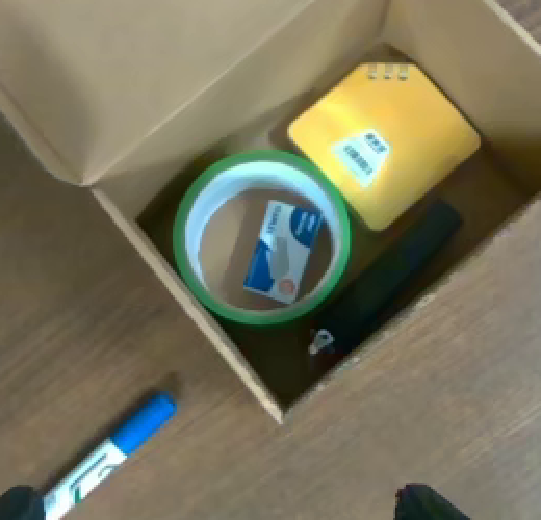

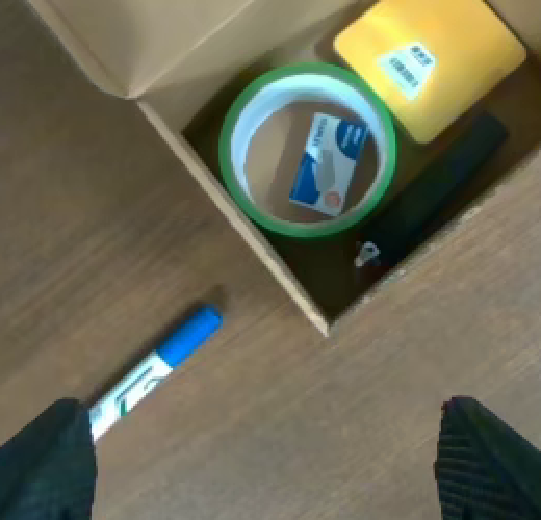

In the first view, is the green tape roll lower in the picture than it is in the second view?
yes
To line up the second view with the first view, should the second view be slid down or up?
down
